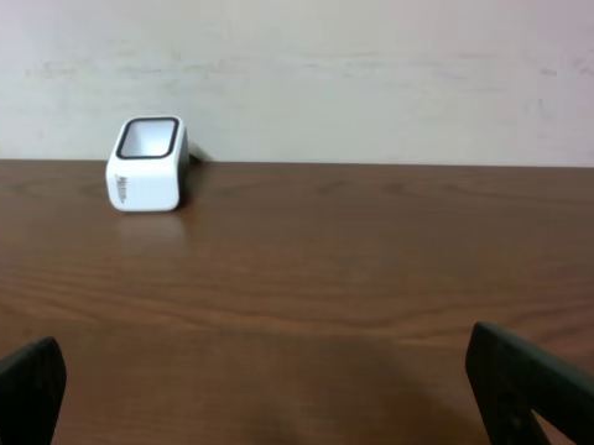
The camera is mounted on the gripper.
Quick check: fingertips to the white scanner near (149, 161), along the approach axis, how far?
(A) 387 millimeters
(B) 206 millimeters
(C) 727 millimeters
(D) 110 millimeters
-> (A)
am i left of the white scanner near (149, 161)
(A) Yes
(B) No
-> (B)
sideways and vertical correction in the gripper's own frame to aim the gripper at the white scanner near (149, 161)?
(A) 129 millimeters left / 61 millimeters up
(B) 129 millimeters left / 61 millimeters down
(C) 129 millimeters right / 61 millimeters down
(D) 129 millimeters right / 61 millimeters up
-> (B)
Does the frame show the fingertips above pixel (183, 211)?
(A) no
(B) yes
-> (A)
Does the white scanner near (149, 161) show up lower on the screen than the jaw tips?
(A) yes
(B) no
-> (B)
